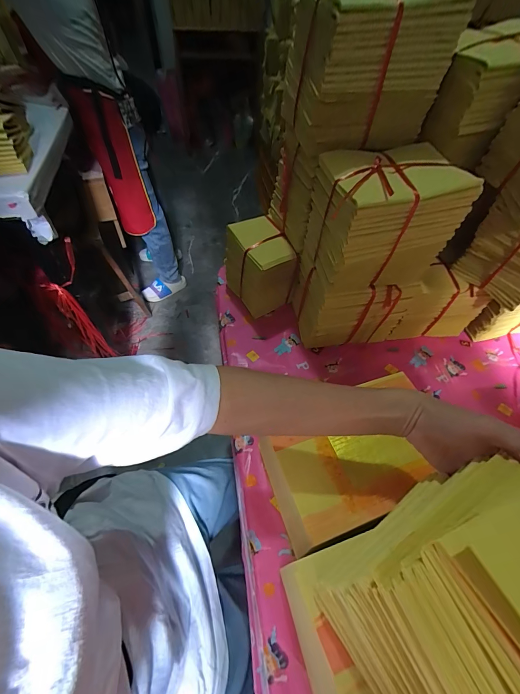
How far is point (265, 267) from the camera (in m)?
0.56
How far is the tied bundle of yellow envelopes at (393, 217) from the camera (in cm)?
44.4
